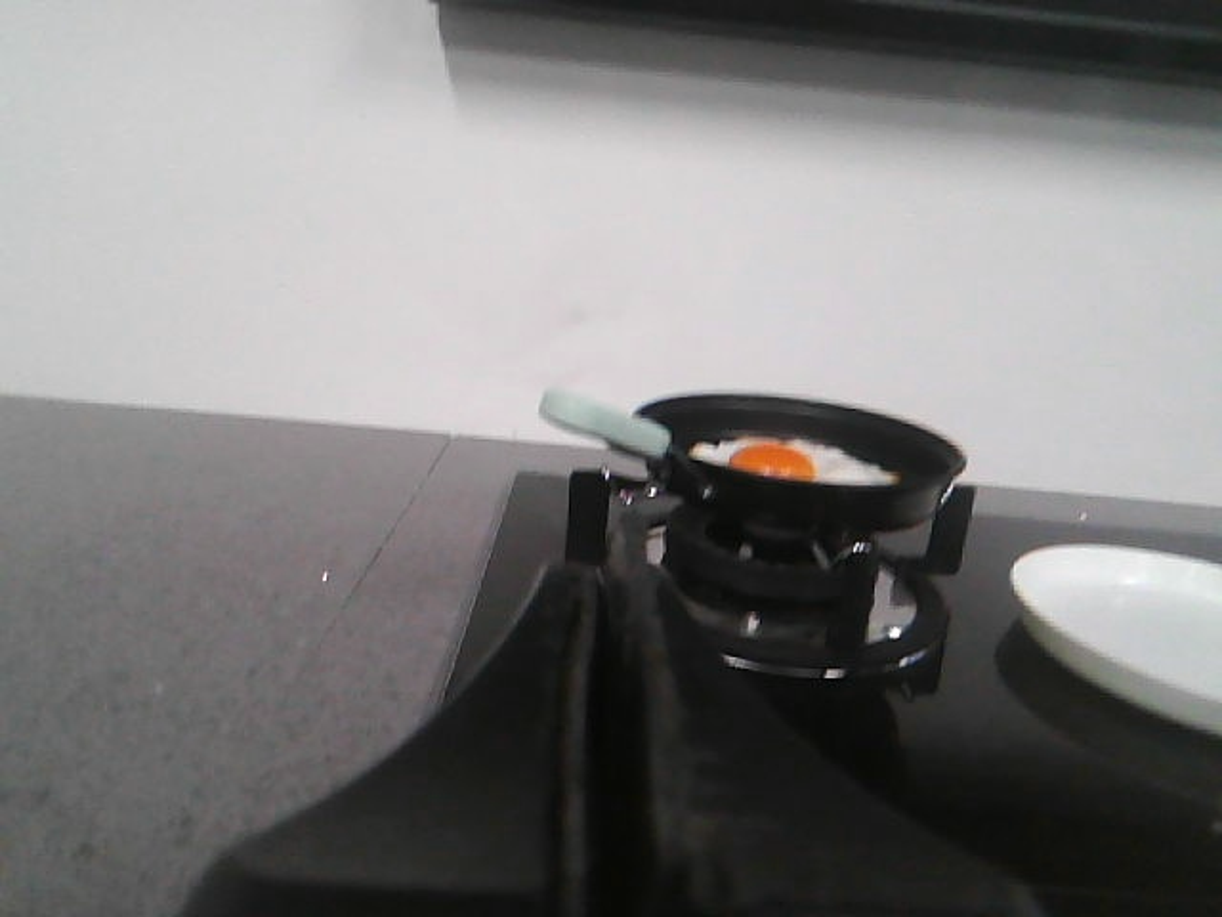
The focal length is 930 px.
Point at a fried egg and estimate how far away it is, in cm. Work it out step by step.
Pixel: (795, 459)
Edges: (690, 449), (880, 467)
Apparent span = √((880 − 690)² + (467 − 449)²) = 191 px
Physical span ≈ 9.7 cm
Depth = focal length × physical span ÷ apparent span = 930 × 9.7 ÷ 191 = 47.2 cm
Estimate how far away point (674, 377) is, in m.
0.74
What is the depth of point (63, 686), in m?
0.36
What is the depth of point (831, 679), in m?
0.41
